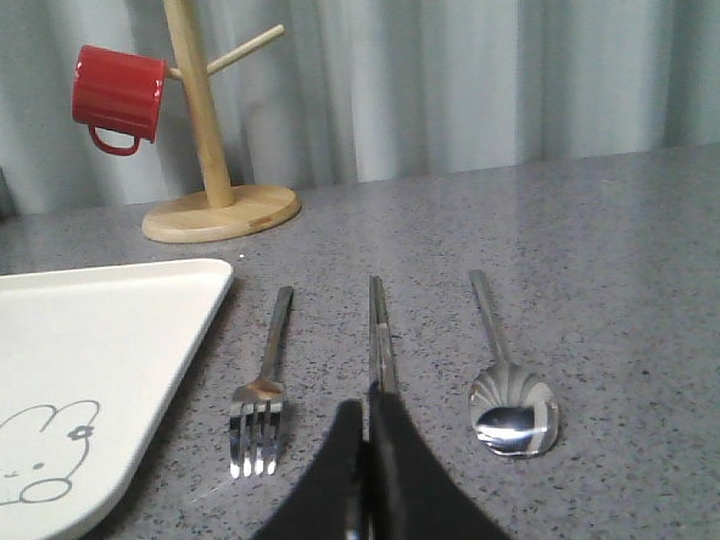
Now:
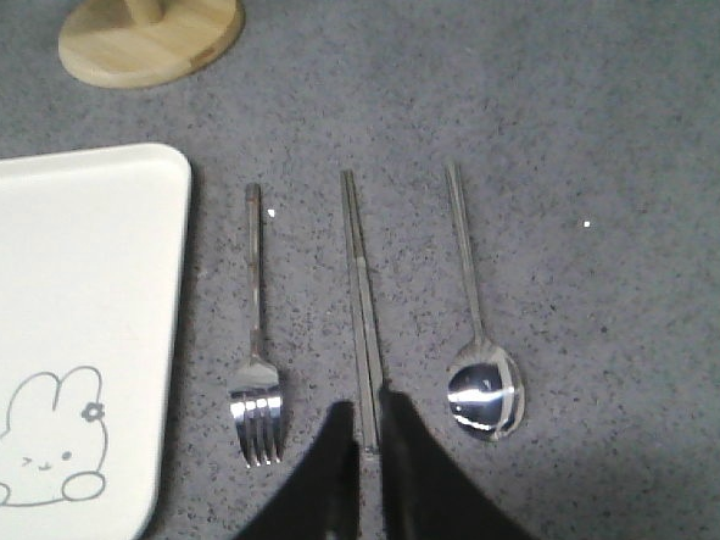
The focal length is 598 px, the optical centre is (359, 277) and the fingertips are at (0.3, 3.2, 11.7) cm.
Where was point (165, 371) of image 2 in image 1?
[163, 398]
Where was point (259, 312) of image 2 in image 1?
[274, 358]
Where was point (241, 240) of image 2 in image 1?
[268, 320]
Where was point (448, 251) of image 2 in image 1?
[473, 323]
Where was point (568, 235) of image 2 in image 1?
[596, 311]
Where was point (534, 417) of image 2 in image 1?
[572, 439]
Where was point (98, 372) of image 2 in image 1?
[98, 404]
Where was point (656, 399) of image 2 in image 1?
[716, 423]
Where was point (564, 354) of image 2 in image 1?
[603, 390]
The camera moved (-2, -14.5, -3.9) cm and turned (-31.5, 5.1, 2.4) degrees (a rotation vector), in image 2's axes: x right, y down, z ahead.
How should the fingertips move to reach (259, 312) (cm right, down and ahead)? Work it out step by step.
Same point in image 1: (274, 358)
Lens distortion: small
Corrected for the turn = (274, 358) rotated by (31.5, -5.1, -2.4) degrees = (204, 17)
Shift in y = 17 − 312 = -295 px
Pixels from centre = 17 − 277 = -260 px
Depth = (focal length × move down − pixels from centre × move ahead) / shift = (598 × (-14.5) − (-260) × (-3.9)) / (-295) = (-8671 − 1014) / (-295) = -9685 / (-295) = 32.8 cm
Right of the camera = (x − centre x) × depth / focal length = (259 − 359) × 32.8 / 598 = -5.5 cm
Down from the camera = (y − centre y) × depth / focal length = (312 − 277) × 32.8 / 598 = 1.9 cm
From the fingertips = (right, down, depth) − fingertips = (-5.5, 1.9, 32.8) − (0.3, 3.2, 11.7) = (-5.8, -1.3, 21.1) cm
Between the fingers? no
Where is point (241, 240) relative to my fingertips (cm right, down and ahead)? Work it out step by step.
Same point in image 1: (268, 320)
Lens distortion: small
Corrected for the turn = (268, 320) rotated by (31.5, -5.1, -2.4) degrees = (191, -30)
Shift in y = -30 − 240 = -270 px
Pixels from centre = -30 − 277 = -307 px
Depth = (focal length × move down − pixels from centre × move ahead) / shift = (598 × (-14.5) − (-307) × (-3.9)) / (-270) = (-8671 − 1197.3) / (-270) = -9868.3 / (-270) = 36.5 cm
Right of the camera = (x − centre x) × depth / focal length = (241 − 359) × 36.5 / 598 = -7.2 cm
Down from the camera = (y − centre y) × depth / focal length = (240 − 277) × 36.5 / 598 = -2.3 cm
From the fingertips = (right, down, depth) − fingertips = (-7.2, -2.3, 36.5) − (0.3, 3.2, 11.7) = (-7.5, -5.5, 24.8) cm
Between the fingers? no
